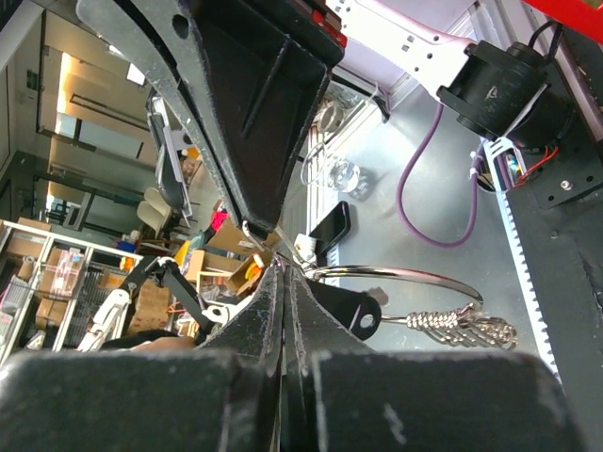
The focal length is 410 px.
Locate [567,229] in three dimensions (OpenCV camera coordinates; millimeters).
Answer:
(273, 3, 422)

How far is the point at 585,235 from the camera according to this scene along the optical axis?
1.328 feet

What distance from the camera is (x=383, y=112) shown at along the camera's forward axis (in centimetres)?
79.3

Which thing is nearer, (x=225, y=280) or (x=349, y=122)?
(x=349, y=122)

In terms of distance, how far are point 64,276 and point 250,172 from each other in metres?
3.41

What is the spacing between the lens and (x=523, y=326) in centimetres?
43.2

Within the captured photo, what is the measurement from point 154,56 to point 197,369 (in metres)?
0.16

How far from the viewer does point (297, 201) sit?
1.05 meters

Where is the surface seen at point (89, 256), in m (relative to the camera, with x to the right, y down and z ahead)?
(-1.730, 0.250, 3.239)

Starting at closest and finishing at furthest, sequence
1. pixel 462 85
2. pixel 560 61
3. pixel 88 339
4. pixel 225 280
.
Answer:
pixel 462 85 → pixel 560 61 → pixel 88 339 → pixel 225 280

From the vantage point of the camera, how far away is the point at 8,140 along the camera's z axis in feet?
14.66

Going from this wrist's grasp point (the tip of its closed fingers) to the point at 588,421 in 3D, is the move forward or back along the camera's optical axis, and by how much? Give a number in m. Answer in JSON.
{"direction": "forward", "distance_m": 0.205}

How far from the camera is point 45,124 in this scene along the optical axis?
4591 mm

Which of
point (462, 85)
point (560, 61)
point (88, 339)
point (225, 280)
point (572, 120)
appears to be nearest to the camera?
point (462, 85)

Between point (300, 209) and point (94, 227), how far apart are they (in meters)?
4.67

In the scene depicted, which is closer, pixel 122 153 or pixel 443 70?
pixel 443 70

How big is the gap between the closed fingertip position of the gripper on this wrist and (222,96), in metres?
0.07

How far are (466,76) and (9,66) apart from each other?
5230 millimetres

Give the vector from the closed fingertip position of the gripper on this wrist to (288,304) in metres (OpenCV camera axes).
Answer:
(0.003, 0.002, -0.045)

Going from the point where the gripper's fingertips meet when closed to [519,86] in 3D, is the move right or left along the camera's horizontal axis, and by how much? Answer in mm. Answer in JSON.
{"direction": "right", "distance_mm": 211}

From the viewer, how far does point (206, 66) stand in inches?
5.83

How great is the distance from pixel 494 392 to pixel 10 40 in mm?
5118

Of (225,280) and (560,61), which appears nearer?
(560,61)

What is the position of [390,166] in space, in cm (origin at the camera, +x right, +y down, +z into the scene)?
(16.0, -10.8, 73.7)

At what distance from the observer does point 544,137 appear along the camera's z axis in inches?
17.50

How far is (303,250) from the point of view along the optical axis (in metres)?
0.85

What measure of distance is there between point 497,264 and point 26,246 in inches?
138.43
